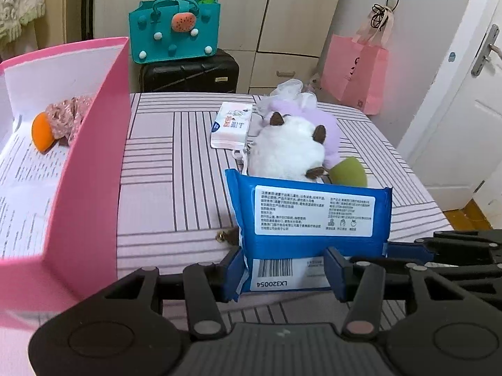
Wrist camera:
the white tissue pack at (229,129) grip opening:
4.2 cm.
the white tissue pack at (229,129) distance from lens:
28.9 cm.
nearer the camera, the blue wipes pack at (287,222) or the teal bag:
The blue wipes pack.
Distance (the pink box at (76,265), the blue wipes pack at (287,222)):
12.6 cm.
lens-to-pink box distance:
9.2 cm.
